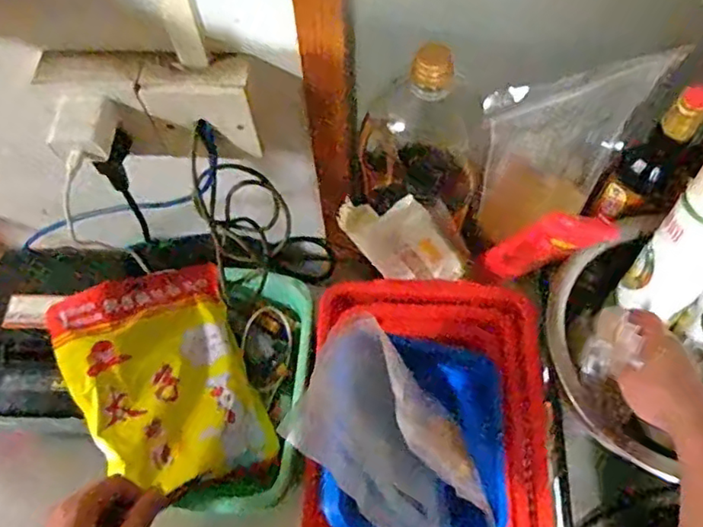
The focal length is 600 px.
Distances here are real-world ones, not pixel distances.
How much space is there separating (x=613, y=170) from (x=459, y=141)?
225 mm

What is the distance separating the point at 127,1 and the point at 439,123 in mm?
268

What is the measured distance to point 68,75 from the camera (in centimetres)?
47.8

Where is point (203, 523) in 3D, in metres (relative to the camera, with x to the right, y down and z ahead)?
(-0.180, 0.317, 0.728)

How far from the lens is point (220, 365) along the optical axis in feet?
2.080

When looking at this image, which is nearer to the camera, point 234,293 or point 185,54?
point 185,54

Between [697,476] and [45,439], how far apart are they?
670 mm

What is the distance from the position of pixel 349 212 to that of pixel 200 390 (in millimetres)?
238

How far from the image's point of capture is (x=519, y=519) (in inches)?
22.15

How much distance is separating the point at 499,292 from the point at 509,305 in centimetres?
1.7

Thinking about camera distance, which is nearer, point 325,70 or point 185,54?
point 185,54

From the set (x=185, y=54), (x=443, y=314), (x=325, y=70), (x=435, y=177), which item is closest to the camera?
(x=185, y=54)

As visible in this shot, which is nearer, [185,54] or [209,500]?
[185,54]

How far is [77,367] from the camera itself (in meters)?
0.576

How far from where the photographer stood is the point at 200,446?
0.583 metres

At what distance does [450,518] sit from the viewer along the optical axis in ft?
1.781

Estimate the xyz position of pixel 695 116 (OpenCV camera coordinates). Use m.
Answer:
(0.318, -0.136, 0.551)

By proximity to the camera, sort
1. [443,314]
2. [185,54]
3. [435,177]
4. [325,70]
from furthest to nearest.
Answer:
[443,314]
[435,177]
[325,70]
[185,54]

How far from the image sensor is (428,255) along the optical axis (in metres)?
0.630

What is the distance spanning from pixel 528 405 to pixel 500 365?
48mm

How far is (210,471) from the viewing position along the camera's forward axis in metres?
0.576

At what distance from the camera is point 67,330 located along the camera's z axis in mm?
590

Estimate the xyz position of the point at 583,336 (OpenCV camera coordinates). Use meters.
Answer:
(0.235, 0.074, 0.605)
